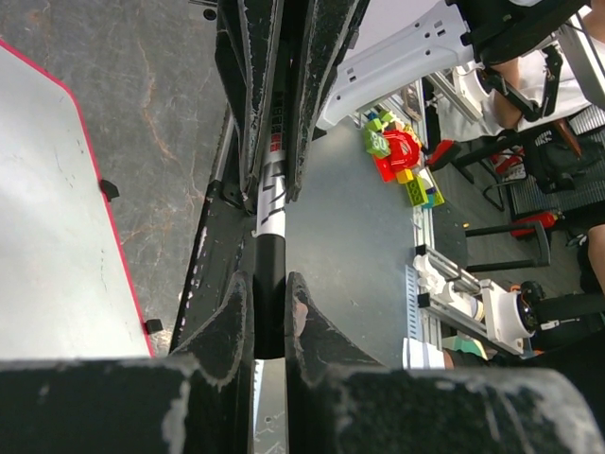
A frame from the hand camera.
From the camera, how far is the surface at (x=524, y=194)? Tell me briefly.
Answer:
The depth of the surface at (x=524, y=194) is 418.5 cm.
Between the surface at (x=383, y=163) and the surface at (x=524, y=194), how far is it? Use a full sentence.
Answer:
The Euclidean distance from the surface at (x=524, y=194) to the surface at (x=383, y=163) measures 383.4 cm.
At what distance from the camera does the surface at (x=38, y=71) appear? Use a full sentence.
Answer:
The camera is separated from the surface at (x=38, y=71) by 36.9 cm.
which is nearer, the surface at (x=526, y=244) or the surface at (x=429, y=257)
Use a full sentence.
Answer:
Depth-wise, of the surface at (x=526, y=244) and the surface at (x=429, y=257), the nearer is the surface at (x=429, y=257).
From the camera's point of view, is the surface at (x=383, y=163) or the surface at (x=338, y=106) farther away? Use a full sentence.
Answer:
Comparing the surface at (x=338, y=106) with the surface at (x=383, y=163), the object at greater depth is the surface at (x=383, y=163).
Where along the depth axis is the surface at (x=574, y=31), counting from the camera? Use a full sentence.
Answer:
From the viewpoint of this photo, the surface at (x=574, y=31) is 85.7 cm away.
